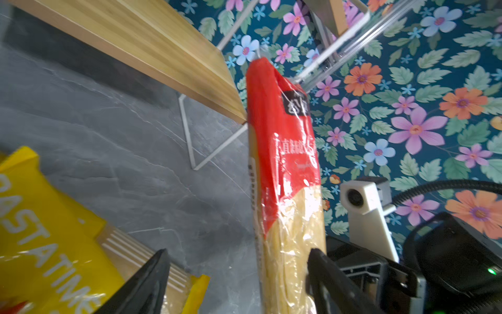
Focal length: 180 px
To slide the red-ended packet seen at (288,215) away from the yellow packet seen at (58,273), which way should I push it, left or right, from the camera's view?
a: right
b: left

a: right

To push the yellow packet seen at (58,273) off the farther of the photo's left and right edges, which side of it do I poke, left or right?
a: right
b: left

b: left

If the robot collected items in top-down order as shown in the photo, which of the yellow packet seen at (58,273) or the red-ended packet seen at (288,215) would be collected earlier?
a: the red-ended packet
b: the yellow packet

a: the red-ended packet

